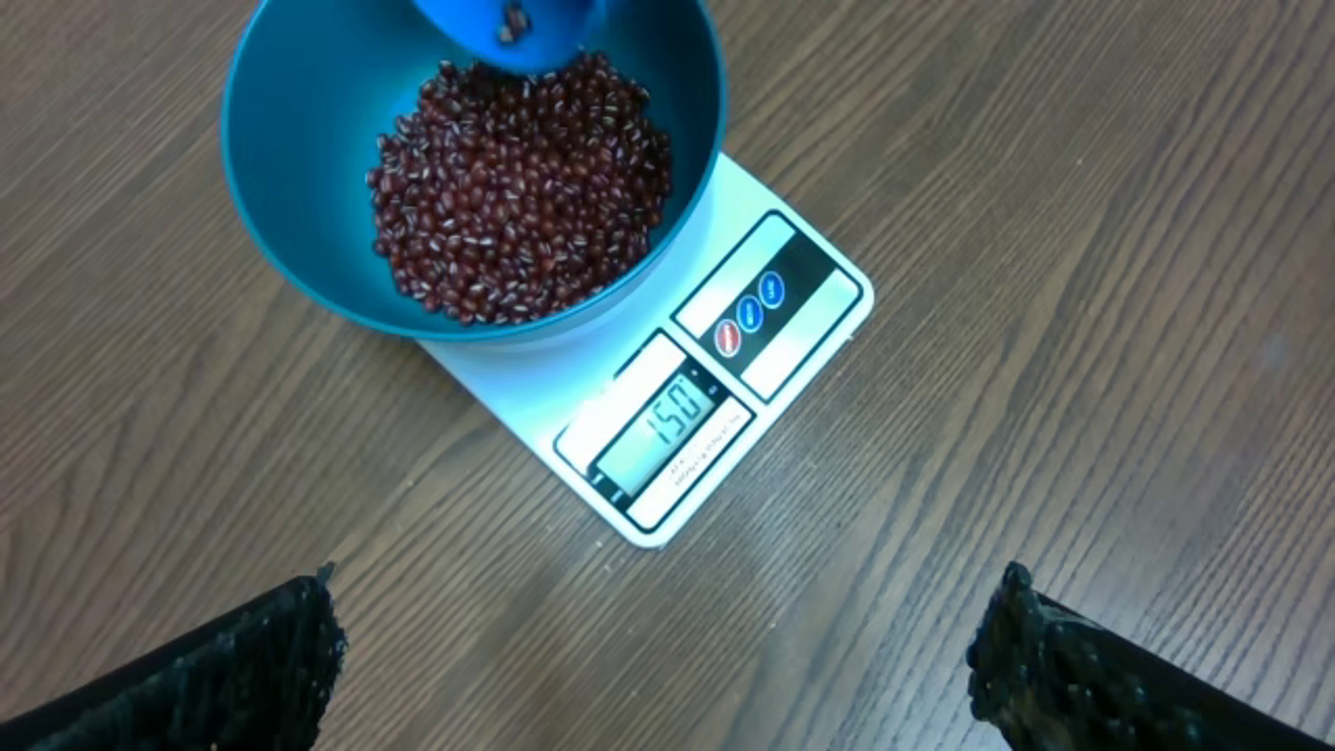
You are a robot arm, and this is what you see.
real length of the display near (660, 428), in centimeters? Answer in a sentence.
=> I make the display near (660, 428) about 5.2 centimetres.
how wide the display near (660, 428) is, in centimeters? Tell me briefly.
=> Looks like 2.2 centimetres.
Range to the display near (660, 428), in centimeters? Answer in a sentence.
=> The display near (660, 428) sits about 28.2 centimetres away.
